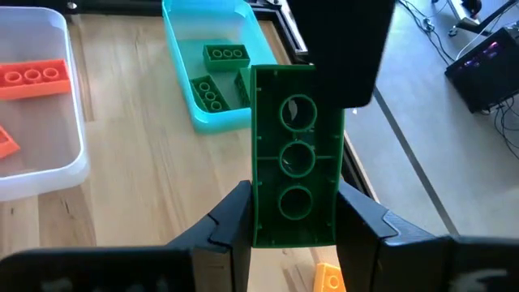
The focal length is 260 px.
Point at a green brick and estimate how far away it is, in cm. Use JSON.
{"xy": [209, 100], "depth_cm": 34.7}
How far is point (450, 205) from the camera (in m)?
1.788
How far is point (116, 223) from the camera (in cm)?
26.9
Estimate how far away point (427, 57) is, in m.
2.526
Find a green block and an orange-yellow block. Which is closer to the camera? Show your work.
Green block: pixel (298, 126), depth ≈ 9.1 cm
Orange-yellow block: pixel (328, 276), depth ≈ 30.1 cm
Comparison: 9.1 < 30.1
Closer to the camera: green block
